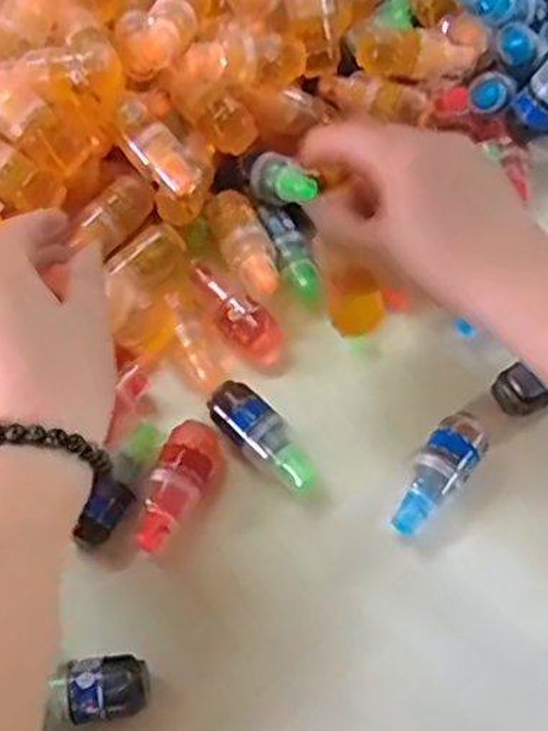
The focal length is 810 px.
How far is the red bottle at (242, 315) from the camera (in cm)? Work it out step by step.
Edge pixels: (189, 267), (282, 360)
Physical size ≈ 8.4 cm
Apparent size = √((282 − 189)² + (360 − 267)²) = 132 px
Depth = focal length × physical size ÷ apparent size = 810 × 8.4 ÷ 132 = 51.5 cm
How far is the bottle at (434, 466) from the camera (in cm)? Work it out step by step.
Edge pixels: (476, 419), (394, 529)
Physical size ≈ 7.6 cm
Apparent size = √((476 − 394)² + (529 − 419)²) = 137 px
Depth = focal length × physical size ÷ apparent size = 810 × 7.6 ÷ 137 = 44.9 cm
